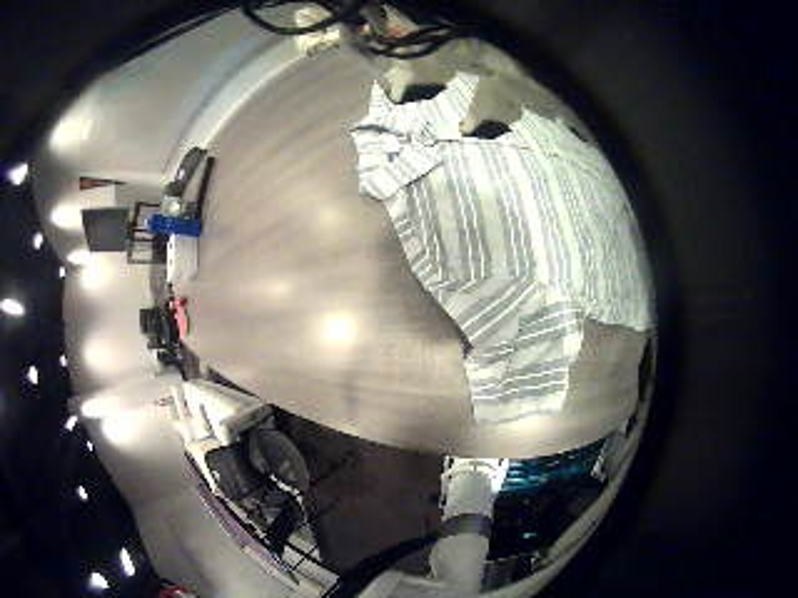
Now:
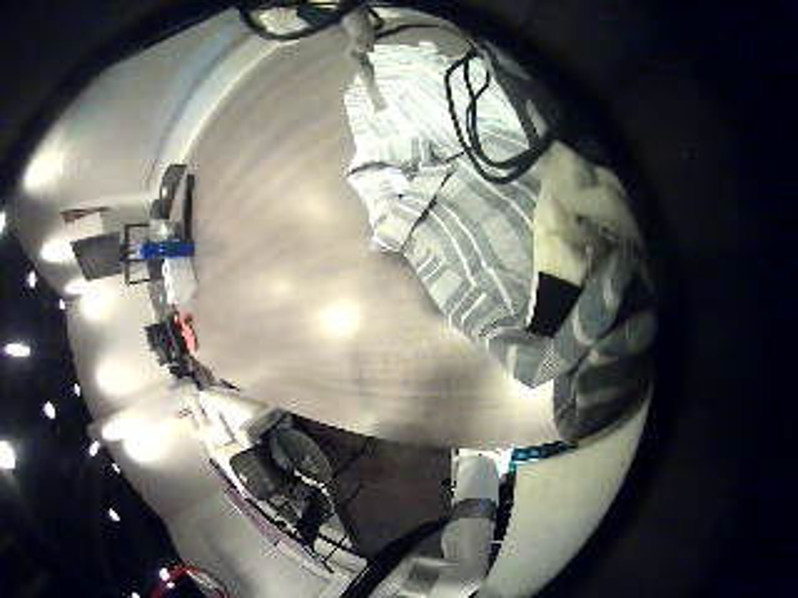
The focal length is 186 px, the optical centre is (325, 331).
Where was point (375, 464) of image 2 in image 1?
[354, 478]
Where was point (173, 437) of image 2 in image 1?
[151, 423]
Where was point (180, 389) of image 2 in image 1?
[165, 377]
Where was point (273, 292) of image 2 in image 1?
[272, 281]
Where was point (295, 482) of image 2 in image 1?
[270, 486]
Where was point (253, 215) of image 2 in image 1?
[265, 201]
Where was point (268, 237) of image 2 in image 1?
[277, 224]
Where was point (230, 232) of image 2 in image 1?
[240, 217]
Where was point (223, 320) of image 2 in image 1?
[218, 305]
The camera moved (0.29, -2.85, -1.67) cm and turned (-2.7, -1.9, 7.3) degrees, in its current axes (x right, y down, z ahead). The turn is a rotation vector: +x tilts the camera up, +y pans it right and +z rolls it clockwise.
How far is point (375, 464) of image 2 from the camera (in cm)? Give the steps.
Same point in image 1: (354, 478)
Lens distortion: too large to triangulate
Depth ≈ 140.2 cm
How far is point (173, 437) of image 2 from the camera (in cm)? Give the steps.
Same point in image 1: (151, 423)
Lens distortion: too large to triangulate
Depth ≈ 314.2 cm
